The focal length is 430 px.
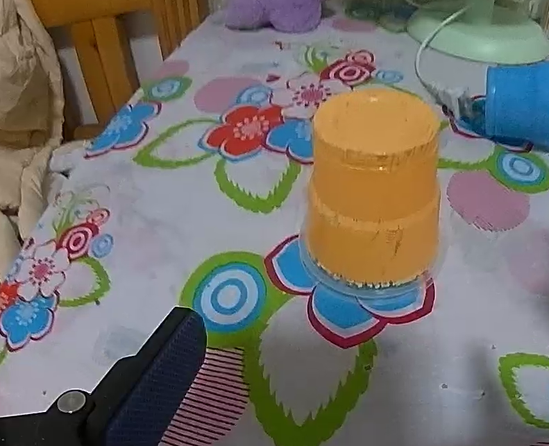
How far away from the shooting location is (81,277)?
0.232 meters

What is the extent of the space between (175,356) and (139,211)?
17.7 centimetres

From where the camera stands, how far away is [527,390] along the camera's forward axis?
15.0 centimetres

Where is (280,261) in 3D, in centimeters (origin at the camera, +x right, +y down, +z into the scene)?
(0.3, 2.0, 22.3)

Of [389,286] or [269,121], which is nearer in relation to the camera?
[389,286]

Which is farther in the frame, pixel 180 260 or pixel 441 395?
pixel 180 260

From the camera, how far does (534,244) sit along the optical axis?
0.672 ft

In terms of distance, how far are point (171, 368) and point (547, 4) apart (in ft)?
1.845

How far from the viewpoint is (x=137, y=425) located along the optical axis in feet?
0.274

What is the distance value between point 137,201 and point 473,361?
0.219 m

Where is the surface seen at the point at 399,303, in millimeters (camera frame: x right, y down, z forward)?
(58, 39, 195)

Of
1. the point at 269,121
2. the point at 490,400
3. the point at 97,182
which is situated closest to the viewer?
the point at 490,400

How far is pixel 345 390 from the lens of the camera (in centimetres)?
16.9

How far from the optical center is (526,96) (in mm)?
236

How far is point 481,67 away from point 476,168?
0.177 meters

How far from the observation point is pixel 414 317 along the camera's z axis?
18.9 cm

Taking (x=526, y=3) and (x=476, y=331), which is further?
(x=526, y=3)

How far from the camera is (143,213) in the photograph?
0.863 ft

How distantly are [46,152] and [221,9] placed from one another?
1.113 feet

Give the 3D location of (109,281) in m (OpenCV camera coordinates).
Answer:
(-0.095, 0.033, 0.228)

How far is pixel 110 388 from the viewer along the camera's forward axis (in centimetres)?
8.5

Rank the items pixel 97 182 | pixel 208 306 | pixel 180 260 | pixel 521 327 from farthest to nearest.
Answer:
pixel 97 182
pixel 180 260
pixel 208 306
pixel 521 327

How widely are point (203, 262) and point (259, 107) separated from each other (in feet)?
0.525
